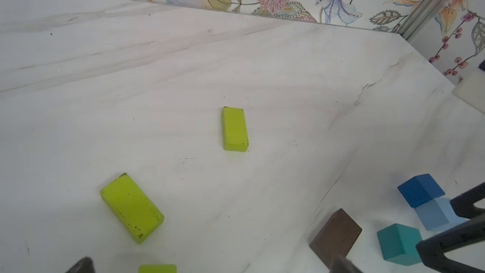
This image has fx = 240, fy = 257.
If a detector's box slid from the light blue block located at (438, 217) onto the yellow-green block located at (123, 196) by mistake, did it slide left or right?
left
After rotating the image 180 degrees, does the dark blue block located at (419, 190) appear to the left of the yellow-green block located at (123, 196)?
yes
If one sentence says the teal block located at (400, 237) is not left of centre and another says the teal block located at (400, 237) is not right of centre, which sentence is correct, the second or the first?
the first
